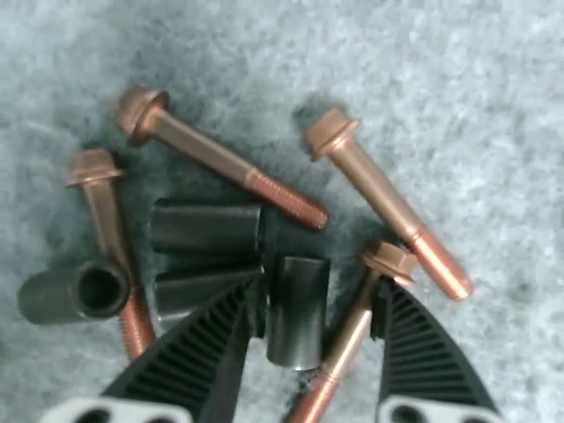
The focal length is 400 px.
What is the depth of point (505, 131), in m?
0.128
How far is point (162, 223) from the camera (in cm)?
11.9
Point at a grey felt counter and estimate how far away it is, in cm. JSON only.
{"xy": [493, 106], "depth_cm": 12.7}
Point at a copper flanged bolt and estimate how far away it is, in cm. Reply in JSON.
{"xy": [348, 345], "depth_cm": 12.7}
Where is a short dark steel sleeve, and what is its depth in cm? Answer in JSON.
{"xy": [297, 318], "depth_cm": 12.1}
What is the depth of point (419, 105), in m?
0.128
